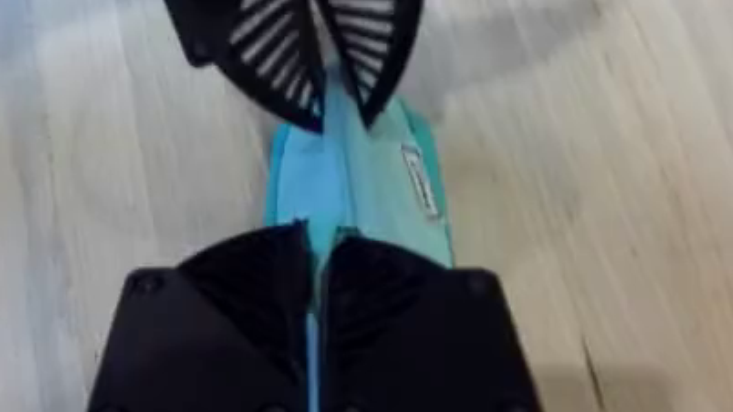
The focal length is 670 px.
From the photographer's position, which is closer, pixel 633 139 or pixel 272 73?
pixel 272 73

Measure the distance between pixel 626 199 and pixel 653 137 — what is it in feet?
0.110

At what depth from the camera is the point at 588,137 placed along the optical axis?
0.328 metres

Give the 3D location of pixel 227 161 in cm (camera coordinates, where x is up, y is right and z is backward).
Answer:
(2.2, -7.0, -32.7)

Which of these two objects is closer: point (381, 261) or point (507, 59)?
point (381, 261)

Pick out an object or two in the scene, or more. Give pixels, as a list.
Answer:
- fabric [345,181]

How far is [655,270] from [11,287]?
0.997 feet

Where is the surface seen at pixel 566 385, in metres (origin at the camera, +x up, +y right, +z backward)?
(-0.079, 0.087, -0.307)

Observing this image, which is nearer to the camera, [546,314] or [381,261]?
[381,261]

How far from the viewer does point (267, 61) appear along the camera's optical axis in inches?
8.73

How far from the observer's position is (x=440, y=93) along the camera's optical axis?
1.091ft

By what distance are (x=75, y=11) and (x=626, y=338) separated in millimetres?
318

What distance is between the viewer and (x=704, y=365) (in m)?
0.308

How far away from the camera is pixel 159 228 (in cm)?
32.1

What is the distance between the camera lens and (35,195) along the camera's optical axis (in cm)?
32.4

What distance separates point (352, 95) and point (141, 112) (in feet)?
0.464

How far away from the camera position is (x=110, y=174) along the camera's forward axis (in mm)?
326

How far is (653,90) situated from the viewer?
33.2 cm
